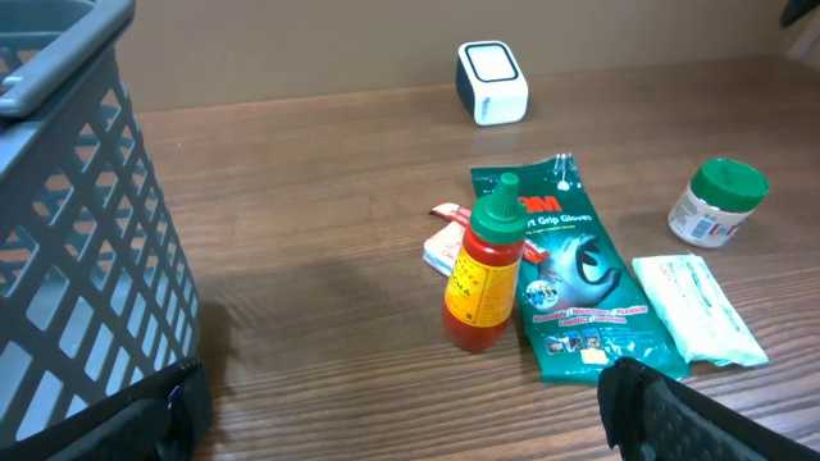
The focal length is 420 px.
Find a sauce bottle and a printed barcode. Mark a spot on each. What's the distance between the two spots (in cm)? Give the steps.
Sauce bottle: pixel (479, 293), depth ~ 32.6 cm
Printed barcode: pixel (698, 232), depth ~ 46.7 cm
Difference across the image ~ 27.6 cm
Depth difference = 46.7 - 32.6 = 14.1 cm
Straight-line distance = sqrt(difference across the image**2 + depth difference**2) = sqrt(27.6**2 + 14.1**2) = 31.0 cm
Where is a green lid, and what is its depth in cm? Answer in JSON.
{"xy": [730, 185], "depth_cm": 43.2}
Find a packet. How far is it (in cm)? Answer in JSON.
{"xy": [701, 319], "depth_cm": 37.8}
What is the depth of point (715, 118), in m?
0.70
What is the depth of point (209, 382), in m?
0.36
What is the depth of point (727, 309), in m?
0.39
